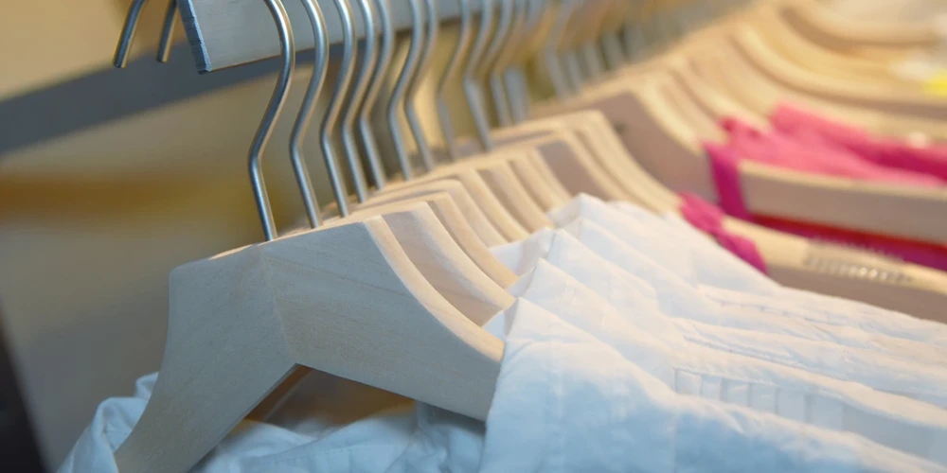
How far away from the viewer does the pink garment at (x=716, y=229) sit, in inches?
20.1in
